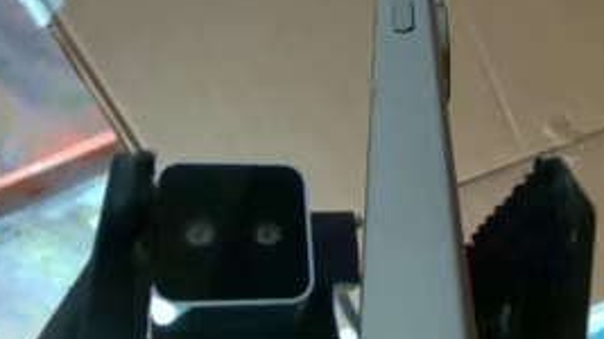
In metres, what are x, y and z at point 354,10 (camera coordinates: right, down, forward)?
(0.052, -0.154, 0.703)

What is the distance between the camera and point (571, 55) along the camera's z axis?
2.256 feet

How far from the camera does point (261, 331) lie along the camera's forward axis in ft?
0.614

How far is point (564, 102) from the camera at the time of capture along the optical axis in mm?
710

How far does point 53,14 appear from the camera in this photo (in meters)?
0.757

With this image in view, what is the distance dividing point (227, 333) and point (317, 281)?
26 mm

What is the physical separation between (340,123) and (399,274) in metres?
0.686

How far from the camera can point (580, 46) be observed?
2.236ft

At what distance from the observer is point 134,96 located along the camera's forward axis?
2.560ft

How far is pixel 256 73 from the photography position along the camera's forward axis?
74.8 centimetres

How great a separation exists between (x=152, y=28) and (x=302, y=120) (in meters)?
0.173

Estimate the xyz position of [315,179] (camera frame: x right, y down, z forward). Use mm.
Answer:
(17, 10, 785)

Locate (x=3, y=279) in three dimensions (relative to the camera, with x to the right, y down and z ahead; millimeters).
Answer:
(-343, 126, 910)

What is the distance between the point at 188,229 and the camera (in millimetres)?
197

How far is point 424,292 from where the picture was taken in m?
0.071
